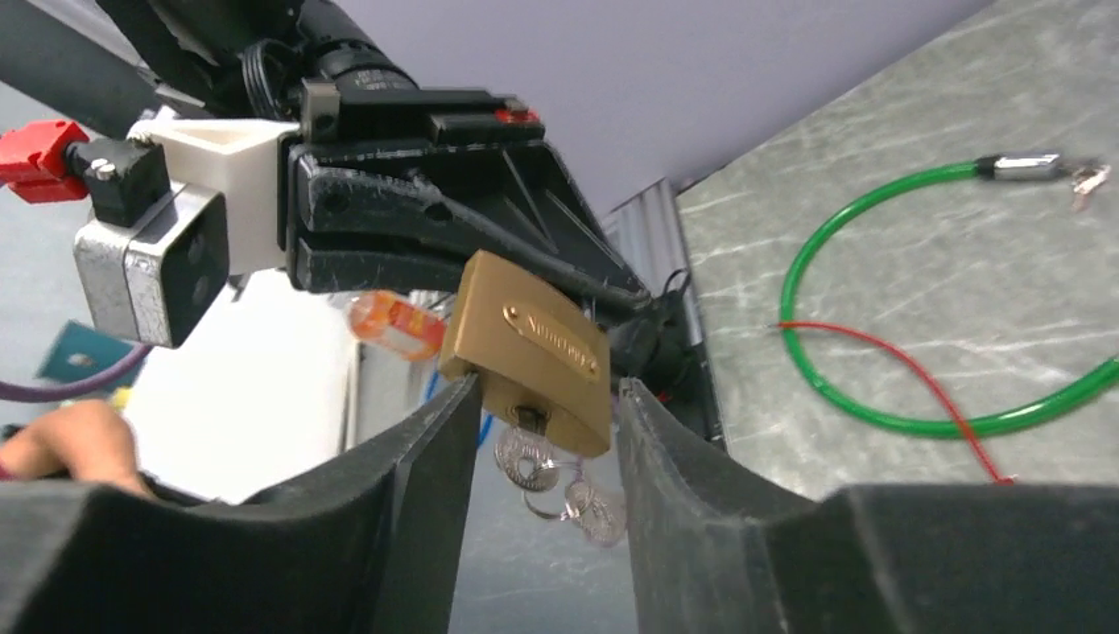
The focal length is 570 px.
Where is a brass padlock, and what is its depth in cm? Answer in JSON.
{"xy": [523, 337], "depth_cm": 16.8}
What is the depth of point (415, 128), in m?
0.213
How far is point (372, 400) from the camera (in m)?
2.835
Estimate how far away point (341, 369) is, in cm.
305.0
